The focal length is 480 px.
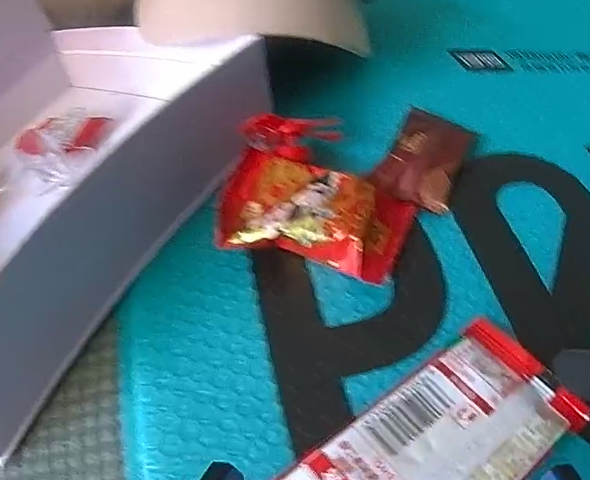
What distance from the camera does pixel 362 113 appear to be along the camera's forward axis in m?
0.27

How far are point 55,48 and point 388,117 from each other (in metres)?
0.27

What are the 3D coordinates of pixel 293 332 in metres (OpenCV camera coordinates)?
(-0.001, 0.035, 0.182)

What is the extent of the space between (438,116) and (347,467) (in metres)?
0.19

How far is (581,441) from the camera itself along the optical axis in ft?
0.44

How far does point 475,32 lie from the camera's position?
0.34 metres

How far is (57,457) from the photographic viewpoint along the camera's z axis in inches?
6.32

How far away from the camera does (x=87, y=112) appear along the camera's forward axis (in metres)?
0.32

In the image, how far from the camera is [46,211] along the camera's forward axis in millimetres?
161

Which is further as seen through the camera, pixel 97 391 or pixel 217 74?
pixel 217 74

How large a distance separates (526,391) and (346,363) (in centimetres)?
6.6

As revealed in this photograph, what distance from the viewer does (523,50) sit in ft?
1.06

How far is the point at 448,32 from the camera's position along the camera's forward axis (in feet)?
1.13

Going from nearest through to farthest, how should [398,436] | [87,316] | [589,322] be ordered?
[398,436], [589,322], [87,316]

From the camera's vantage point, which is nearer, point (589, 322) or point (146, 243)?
point (589, 322)

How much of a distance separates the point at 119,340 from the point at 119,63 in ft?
0.68

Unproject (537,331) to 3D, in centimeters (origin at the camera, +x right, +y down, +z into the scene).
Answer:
(9.6, 3.4, 16.9)

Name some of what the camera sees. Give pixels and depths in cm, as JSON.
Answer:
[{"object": "teal mat", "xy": [565, 94], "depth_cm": 28.1}, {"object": "red-yellow snack bag", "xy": [317, 211], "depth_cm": 19.4}, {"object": "open white box", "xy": [100, 164], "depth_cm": 17.4}, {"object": "dark red packet", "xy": [429, 157], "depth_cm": 22.6}]
